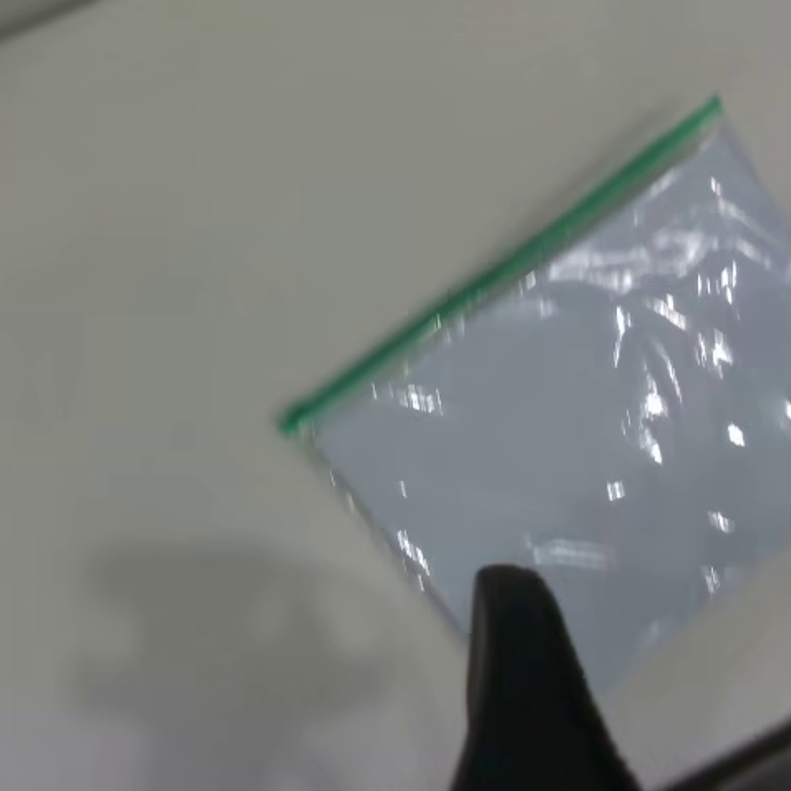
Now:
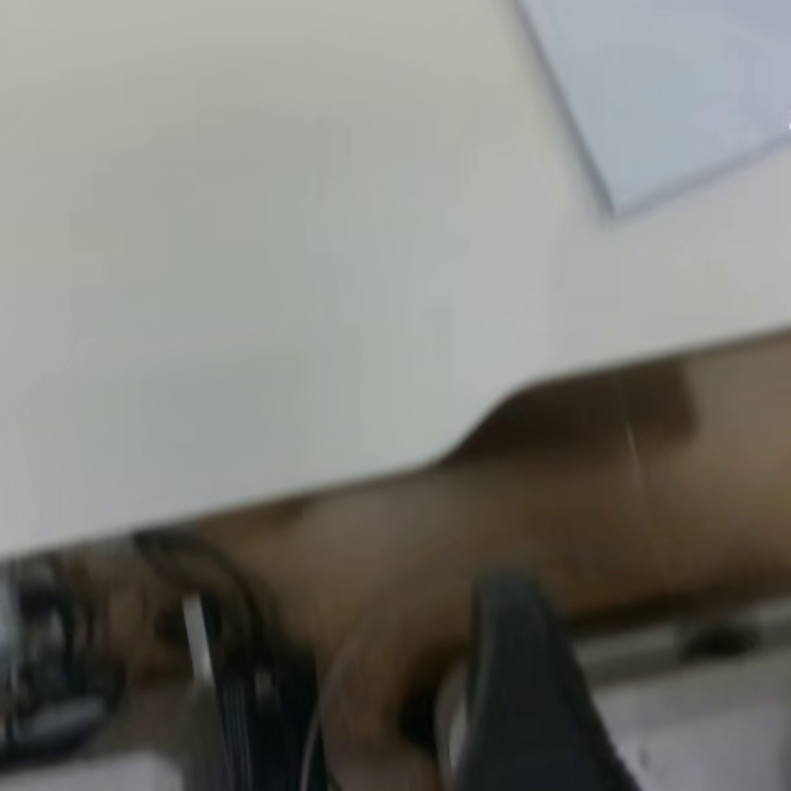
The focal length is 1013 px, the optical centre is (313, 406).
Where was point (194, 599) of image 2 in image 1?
out of view
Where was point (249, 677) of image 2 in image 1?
out of view
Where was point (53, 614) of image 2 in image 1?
out of view
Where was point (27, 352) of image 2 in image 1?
out of view
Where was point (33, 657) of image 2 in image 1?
out of view
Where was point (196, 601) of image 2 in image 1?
out of view
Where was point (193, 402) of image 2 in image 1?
out of view
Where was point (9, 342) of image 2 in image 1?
out of view
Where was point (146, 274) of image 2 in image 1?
out of view
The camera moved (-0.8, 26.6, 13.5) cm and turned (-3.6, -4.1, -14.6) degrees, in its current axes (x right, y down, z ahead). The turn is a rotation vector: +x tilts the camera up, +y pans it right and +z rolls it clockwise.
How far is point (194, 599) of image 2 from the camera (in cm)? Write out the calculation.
In image 1: out of view, so can't triangulate
Estimated depth ≈ 128.8 cm
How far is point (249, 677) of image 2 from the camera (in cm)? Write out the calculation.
In image 1: out of view, so can't triangulate
Estimated depth ≈ 128.0 cm
